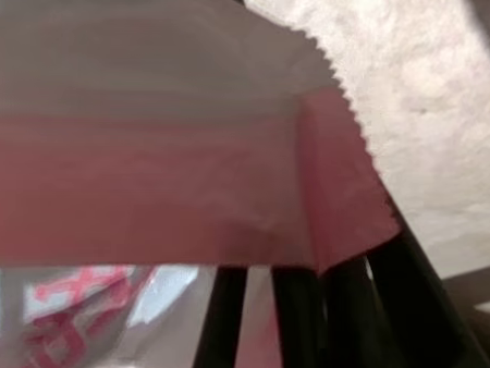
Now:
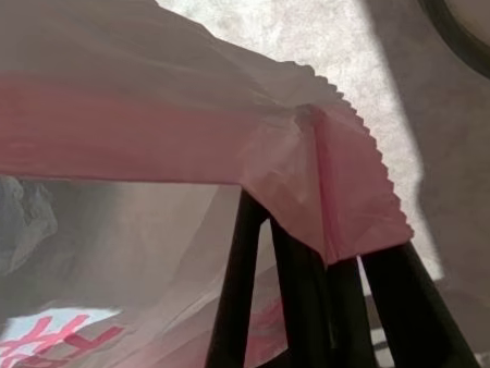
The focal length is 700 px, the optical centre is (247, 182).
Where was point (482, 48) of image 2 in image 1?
out of view
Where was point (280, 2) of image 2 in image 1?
out of view
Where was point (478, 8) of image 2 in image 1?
out of view
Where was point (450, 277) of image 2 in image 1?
out of view
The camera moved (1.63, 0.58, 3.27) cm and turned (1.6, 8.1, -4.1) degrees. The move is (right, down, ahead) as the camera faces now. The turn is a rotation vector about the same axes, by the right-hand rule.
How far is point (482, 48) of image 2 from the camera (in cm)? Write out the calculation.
Match in image 1: out of view, so can't triangulate
Estimated depth: about 43.7 cm
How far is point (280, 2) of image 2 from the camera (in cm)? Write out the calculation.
Match in image 1: out of view, so can't triangulate
Estimated depth: about 40.8 cm
